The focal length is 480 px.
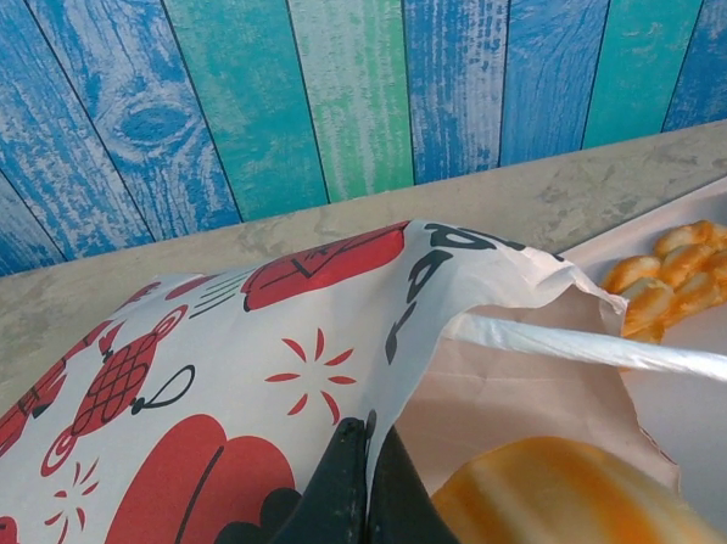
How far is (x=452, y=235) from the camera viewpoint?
106 mm

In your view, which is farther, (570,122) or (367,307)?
(570,122)

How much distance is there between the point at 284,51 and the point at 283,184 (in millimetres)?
129

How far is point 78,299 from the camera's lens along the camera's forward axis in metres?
0.439

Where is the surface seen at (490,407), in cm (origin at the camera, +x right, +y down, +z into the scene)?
(4.0, 4.2, 14.8)

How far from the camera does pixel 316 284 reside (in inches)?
5.37

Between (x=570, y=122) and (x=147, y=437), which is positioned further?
(x=570, y=122)

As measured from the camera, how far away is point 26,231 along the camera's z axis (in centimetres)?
47.0

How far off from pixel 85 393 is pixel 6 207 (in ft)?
1.281

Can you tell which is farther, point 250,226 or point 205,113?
point 250,226

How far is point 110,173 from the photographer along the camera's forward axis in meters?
0.450

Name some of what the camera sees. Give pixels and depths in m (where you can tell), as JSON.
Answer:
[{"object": "white cord handle", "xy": [604, 348]}, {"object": "braided strip", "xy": [683, 272], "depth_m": 0.335}]

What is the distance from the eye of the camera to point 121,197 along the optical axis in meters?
0.467

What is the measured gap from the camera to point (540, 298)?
0.307 ft

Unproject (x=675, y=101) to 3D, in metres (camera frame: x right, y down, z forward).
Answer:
(0.334, -0.183, 0.506)

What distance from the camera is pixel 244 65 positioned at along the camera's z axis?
41.0cm

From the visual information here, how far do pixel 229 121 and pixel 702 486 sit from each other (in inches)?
17.45

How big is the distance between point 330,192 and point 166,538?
0.419m
